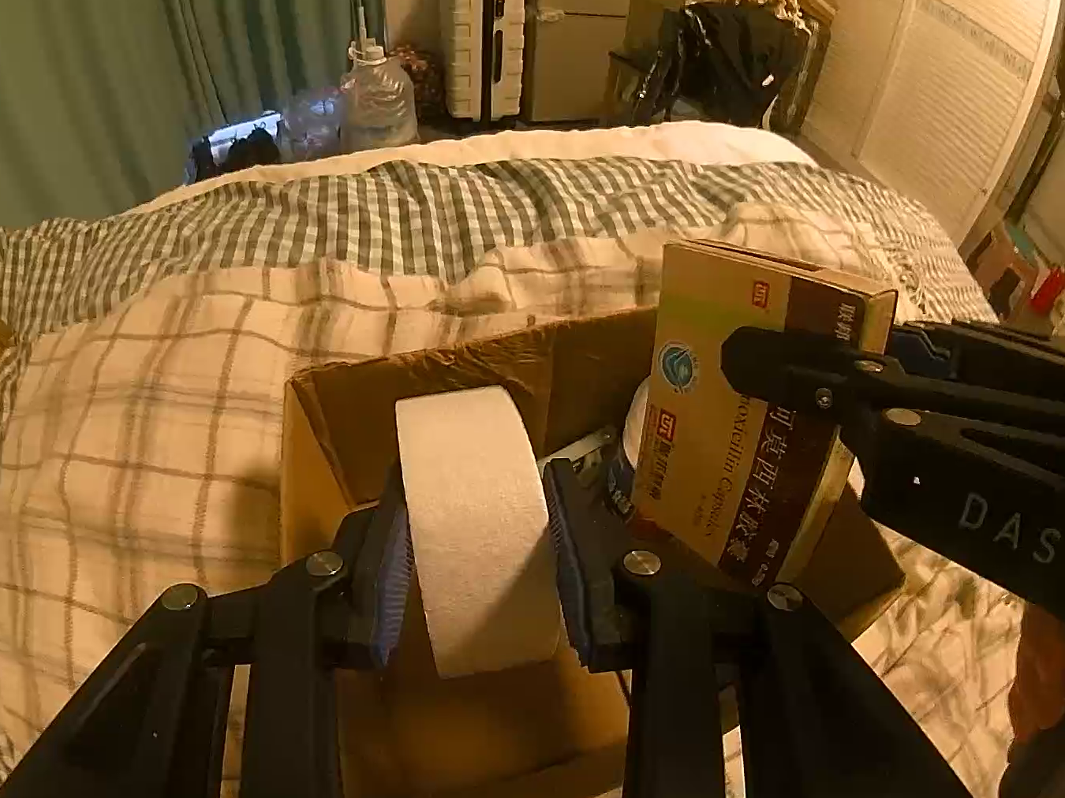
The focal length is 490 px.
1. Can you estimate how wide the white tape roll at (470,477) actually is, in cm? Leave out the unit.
2.7
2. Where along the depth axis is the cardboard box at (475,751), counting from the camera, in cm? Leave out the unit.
17.5
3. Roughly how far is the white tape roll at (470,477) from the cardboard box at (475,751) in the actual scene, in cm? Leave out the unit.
18.6
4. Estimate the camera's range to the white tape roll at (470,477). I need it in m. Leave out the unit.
0.097
